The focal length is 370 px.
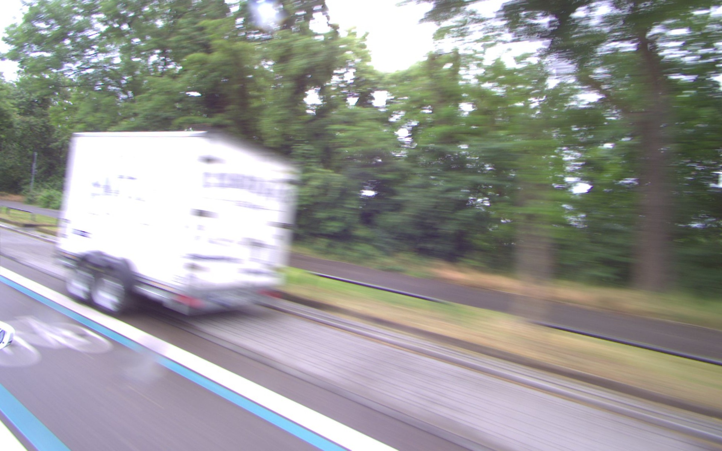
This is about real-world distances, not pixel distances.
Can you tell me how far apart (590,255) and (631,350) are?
23.1 feet

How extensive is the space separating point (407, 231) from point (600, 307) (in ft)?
19.6

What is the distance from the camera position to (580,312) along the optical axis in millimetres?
8954

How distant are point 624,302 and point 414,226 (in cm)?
625

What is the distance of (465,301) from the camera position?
885 centimetres

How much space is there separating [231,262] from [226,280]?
260 mm

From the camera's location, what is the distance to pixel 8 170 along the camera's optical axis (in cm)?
3503

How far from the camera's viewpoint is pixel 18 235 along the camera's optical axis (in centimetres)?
1305

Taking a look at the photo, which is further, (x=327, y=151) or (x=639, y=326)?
(x=327, y=151)

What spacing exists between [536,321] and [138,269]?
6.02 metres

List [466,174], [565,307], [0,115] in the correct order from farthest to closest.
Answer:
[0,115]
[466,174]
[565,307]

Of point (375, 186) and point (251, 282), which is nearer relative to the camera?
point (251, 282)

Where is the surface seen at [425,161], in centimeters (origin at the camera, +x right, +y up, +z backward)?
(232, 264, -1378)

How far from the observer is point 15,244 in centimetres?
1072

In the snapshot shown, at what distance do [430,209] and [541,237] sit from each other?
6.71 metres

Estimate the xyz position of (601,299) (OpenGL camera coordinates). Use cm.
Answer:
(618, -160, -961)

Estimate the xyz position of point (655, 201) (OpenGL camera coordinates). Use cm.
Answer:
(764, 85, -969)

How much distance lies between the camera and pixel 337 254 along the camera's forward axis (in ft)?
45.5

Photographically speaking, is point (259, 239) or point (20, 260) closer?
point (259, 239)

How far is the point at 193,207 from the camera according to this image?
464cm

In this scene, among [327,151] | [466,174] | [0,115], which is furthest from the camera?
[0,115]

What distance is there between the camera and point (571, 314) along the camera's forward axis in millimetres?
8634

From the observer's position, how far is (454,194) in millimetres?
11969
